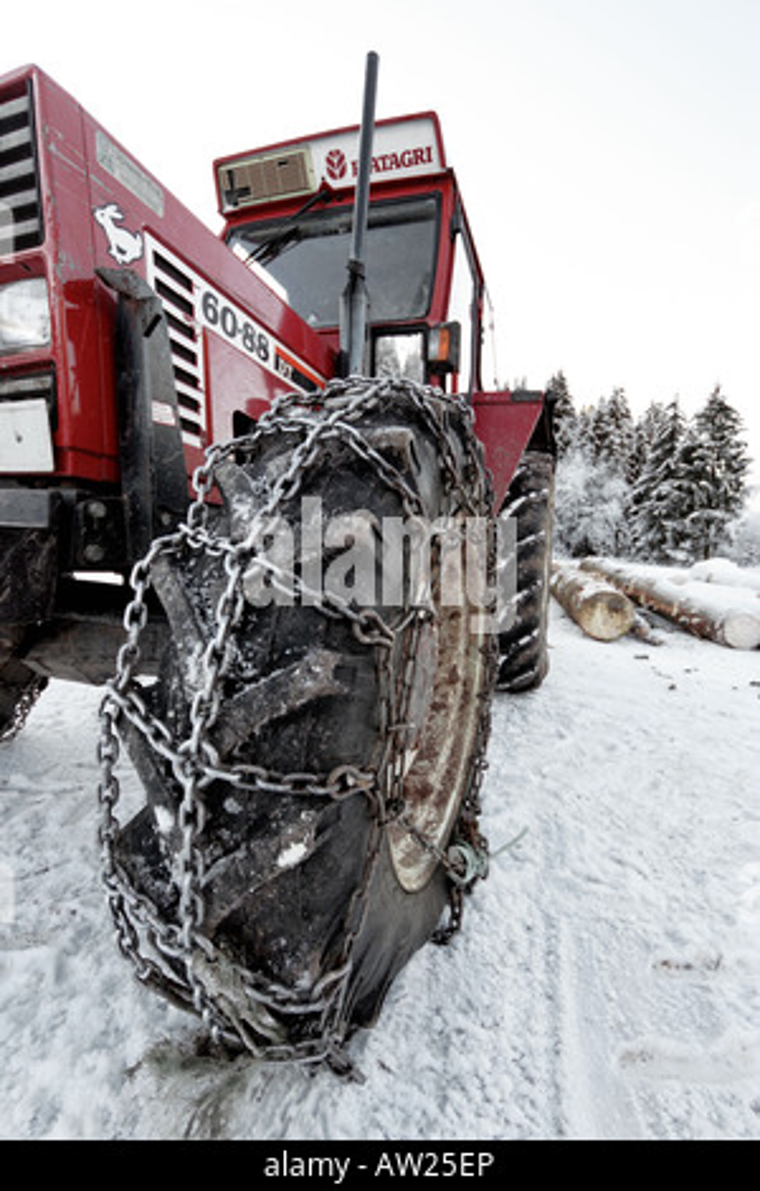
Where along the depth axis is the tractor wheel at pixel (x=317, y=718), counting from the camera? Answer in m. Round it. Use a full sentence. The camera sees the tractor wheel at pixel (x=317, y=718) at a depth of 1.15 m.
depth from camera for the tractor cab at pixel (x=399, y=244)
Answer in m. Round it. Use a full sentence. The tractor cab at pixel (x=399, y=244) sits 3.23 m from the camera.
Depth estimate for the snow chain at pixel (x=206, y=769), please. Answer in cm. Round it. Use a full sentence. The depth of the snow chain at pixel (x=206, y=769) is 109 cm.
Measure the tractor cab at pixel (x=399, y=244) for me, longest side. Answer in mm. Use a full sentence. The length of the tractor cab at pixel (x=399, y=244) is about 1493 mm.
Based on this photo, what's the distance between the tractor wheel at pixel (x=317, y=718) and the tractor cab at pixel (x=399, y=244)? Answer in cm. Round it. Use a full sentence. The distance from the tractor wheel at pixel (x=317, y=718) to the tractor cab at pixel (x=399, y=244) is 278 cm.
